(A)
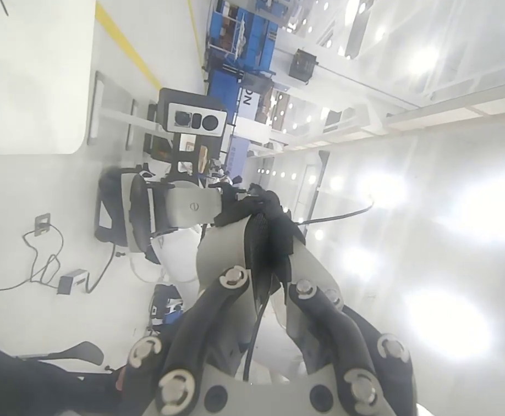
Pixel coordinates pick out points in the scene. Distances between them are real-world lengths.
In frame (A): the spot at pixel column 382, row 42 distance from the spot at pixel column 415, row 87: 1.37m.
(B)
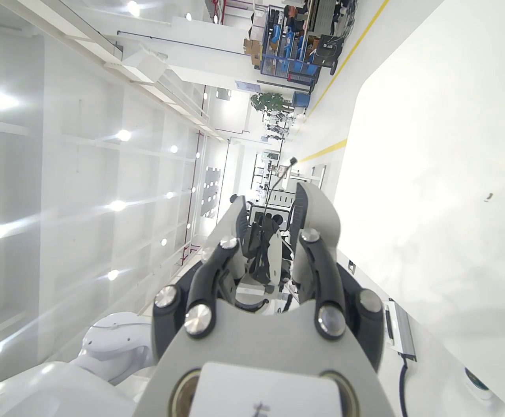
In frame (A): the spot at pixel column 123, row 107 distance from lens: 2.36m.
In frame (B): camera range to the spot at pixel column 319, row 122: 3.74m.
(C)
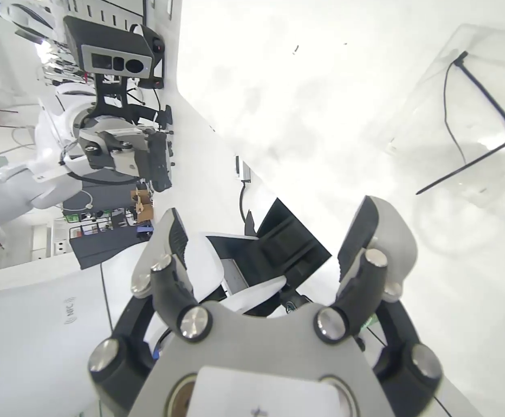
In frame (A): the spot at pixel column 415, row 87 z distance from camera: 5.34m.
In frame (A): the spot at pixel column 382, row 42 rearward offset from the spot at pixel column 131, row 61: 3.39m.
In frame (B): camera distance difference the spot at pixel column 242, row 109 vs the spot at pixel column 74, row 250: 3.47m.
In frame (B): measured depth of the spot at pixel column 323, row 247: 0.08m.
